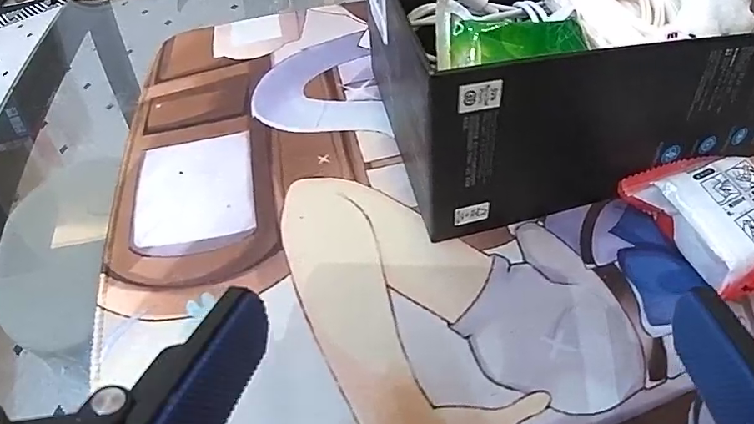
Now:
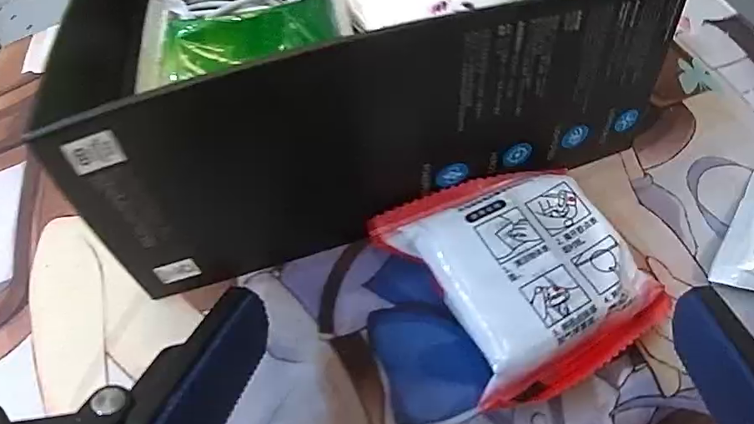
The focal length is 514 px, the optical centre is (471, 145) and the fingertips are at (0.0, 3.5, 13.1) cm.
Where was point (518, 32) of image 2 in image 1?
[734, 55]
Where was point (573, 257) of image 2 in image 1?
out of view
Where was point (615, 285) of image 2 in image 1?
out of view
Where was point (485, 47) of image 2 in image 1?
[717, 61]
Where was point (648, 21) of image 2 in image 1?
out of view
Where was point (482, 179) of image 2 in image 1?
[687, 160]
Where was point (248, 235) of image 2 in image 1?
[529, 189]
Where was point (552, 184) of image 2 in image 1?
[737, 161]
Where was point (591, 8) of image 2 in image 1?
out of view
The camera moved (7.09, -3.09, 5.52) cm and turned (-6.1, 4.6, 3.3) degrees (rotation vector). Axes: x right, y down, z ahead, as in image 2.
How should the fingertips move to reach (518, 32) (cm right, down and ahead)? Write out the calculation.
In image 1: (734, 55)
Lens distortion: too large to triangulate
Estimated depth ≈ 12.0 cm
Right of the camera = (x - centre x) × depth / focal length = (518 - 471) × 12.0 / 514 = 1.1 cm
Down from the camera = (y - centre y) × depth / focal length = (32 - 145) × 12.0 / 514 = -2.6 cm
Offset = (right, down, depth) - fingertips = (1.1, -2.6, 12.0) - (0.0, 3.5, 13.1) = (1.1, -6.1, -1.1) cm
Between the fingers? no
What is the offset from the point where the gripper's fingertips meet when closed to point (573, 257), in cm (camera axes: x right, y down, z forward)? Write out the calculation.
In image 1: out of view, so can't triangulate
Estimated depth ≈ 12.9 cm
Right of the camera = (x - centre x) × depth / focal length = (573 - 471) × 12.9 / 514 = 2.6 cm
Down from the camera = (y - centre y) × depth / focal length = (257 - 145) × 12.9 / 514 = 2.8 cm
Offset = (right, down, depth) - fingertips = (2.6, 2.8, 12.9) - (0.0, 3.5, 13.1) = (2.6, -0.7, -0.2) cm
Between the fingers? maybe
